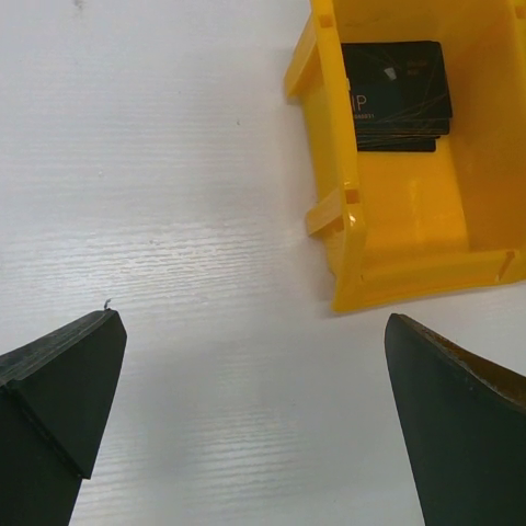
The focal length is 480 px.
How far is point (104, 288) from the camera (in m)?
0.276
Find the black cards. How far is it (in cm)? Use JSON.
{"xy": [397, 88], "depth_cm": 30.6}
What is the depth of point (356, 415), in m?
0.292
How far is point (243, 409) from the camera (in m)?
0.281
